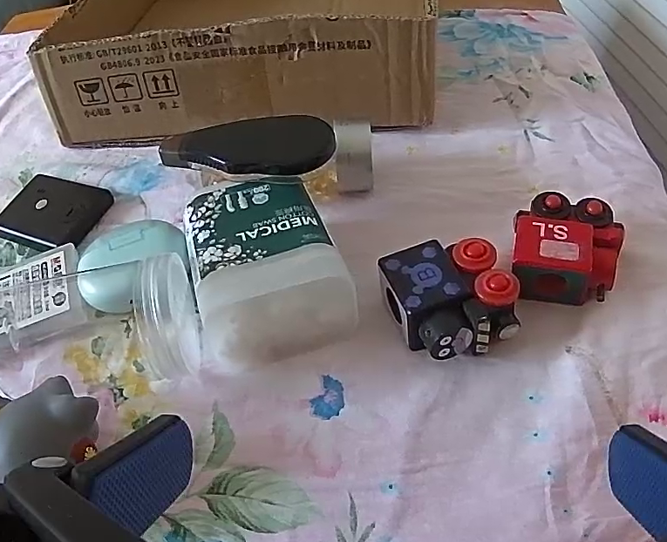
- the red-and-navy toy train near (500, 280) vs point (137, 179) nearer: the red-and-navy toy train near (500, 280)
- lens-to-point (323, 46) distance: 350 mm
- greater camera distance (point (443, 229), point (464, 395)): point (443, 229)
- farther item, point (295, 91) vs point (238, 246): point (295, 91)
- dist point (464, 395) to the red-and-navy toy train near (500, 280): 51 mm
